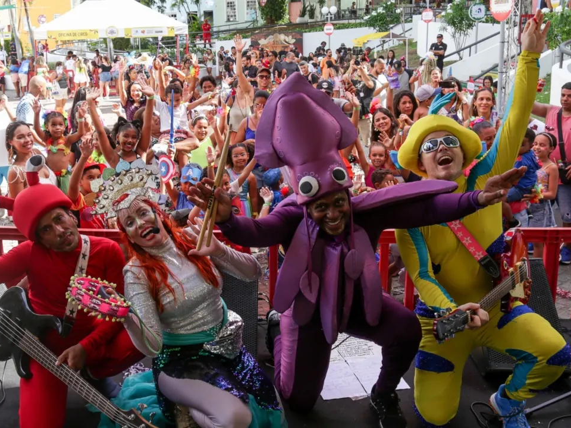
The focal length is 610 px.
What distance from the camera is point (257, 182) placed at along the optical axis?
607 cm

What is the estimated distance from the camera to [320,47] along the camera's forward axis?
92.1 ft

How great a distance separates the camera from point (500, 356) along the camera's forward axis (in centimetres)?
391

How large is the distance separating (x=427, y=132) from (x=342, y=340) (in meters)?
1.71

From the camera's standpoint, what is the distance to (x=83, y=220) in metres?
4.75

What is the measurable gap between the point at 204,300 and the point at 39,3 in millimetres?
41352

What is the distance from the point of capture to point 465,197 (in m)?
2.93

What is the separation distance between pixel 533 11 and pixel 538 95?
2482 millimetres

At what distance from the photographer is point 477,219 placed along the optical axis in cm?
330

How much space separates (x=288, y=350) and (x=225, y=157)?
1.25 metres

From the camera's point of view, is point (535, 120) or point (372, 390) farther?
point (535, 120)

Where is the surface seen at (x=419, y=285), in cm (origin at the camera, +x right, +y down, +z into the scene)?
(70, 38, 325)

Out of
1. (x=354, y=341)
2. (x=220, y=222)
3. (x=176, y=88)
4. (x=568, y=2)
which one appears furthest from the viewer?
(x=568, y=2)

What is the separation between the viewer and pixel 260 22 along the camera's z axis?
48.2 metres

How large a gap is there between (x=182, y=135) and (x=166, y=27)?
9.89 m

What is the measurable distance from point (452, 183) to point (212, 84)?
27.5 feet

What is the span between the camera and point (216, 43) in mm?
35321

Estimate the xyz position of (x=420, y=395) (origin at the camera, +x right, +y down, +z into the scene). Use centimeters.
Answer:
(75, 100, 339)

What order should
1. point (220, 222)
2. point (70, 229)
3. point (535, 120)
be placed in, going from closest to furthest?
point (220, 222) → point (70, 229) → point (535, 120)

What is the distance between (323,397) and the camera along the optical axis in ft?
12.3

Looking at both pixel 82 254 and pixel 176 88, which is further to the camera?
pixel 176 88

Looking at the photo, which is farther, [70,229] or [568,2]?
[568,2]

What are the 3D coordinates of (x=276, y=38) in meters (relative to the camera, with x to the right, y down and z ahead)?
(-0.52, -10.45, 36.56)
